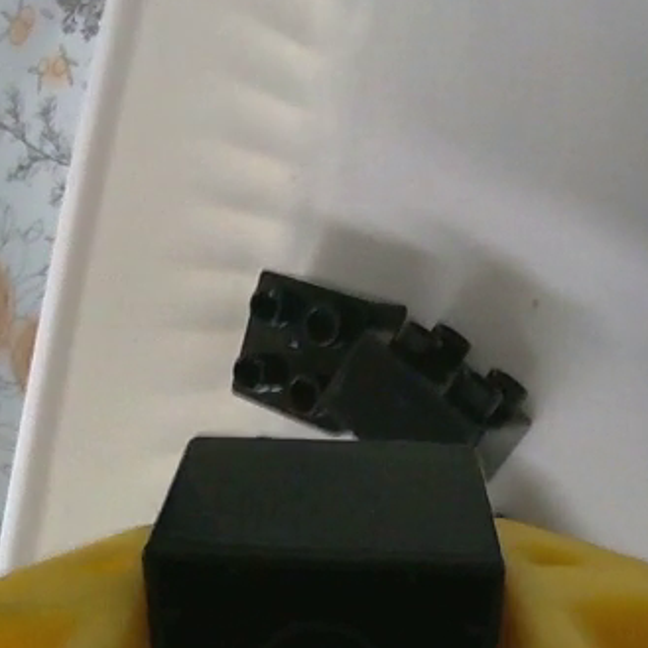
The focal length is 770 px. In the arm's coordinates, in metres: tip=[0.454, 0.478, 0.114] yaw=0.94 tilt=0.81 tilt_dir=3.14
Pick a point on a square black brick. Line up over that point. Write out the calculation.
Square black brick: at (322, 582)
Going straight down, the gripper lands at: (326, 558)
Gap right in the image ≈ 0.012 m
Gap up in the image ≈ 0.002 m
Image right, in the arm's axes = (cos(yaw), sin(yaw)) = (cos(0.94), sin(0.94)) = (0.590, 0.808)
Image up, in the arm's axes = (-sin(yaw), cos(yaw)) = (-0.808, 0.590)
Move = gap right × image right + gap up × image up = 0.012 × (0.590, 0.808) + 0.002 × (-0.808, 0.590) = (0.005, 0.011) m
Goal = tip + move = (0.454, 0.478) + (0.005, 0.011) = (0.459, 0.489) m
Length of the move = √(0.005² + 0.011²) = 0.012 m
Lined up before moving (within 0.02 m)? 0.012 < 0.02, so yes
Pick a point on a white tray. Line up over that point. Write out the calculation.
White tray: at (174, 188)
Going straight down, the gripper lands at: (326, 558)
Gap right in the image ≈ -0.065 m
Gap up in the image ≈ 0.069 m
Image right, in the arm's axes = (cos(yaw), sin(yaw)) = (cos(0.94), sin(0.94)) = (0.590, 0.808)
Image up, in the arm's axes = (-sin(yaw), cos(yaw)) = (-0.808, 0.590)
Move = gap right × image right + gap up × image up = -0.065 × (0.590, 0.808) + 0.069 × (-0.808, 0.590) = (-0.094, -0.012) m
Goal = tip + move = (0.454, 0.478) + (-0.094, -0.012) = (0.360, 0.466) m
Length of the move = √((-0.094)² + (-0.012)²) = 0.095 m
Lined up before moving (within 0.02 m)? 0.095 ≥ 0.02, so no
